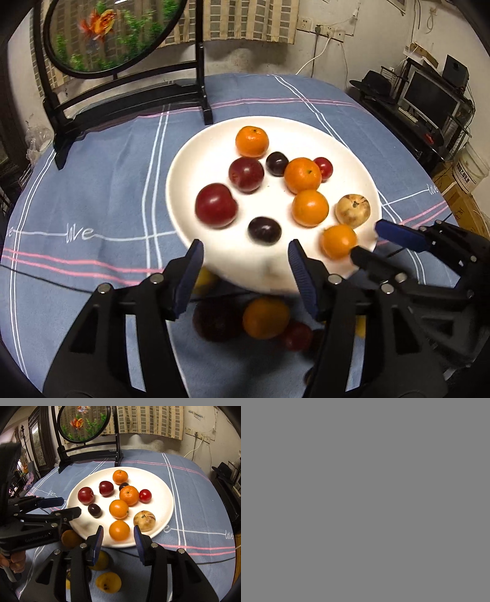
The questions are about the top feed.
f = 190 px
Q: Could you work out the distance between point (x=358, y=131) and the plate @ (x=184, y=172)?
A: 33.5 centimetres
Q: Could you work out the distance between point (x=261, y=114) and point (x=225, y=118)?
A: 6.8 centimetres
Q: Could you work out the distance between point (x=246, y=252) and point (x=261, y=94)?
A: 34.9 centimetres
